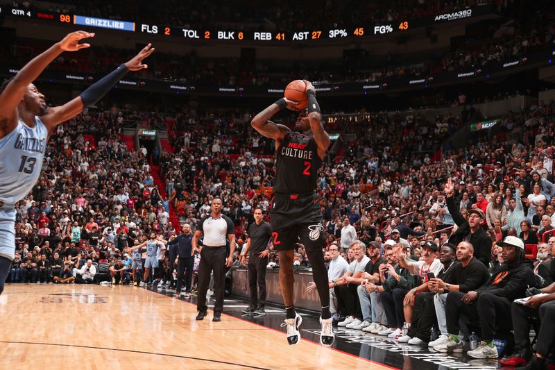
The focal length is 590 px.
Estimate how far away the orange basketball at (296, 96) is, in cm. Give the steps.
Endpoints: (298, 79), (298, 110)
Actual size ≈ 31.4 cm
Size in pixels = 110 − 79 = 31 px
Distance from the camera = focal length × actual size / size in pixels = 590 × 31.4 / 31 = 597.6 cm
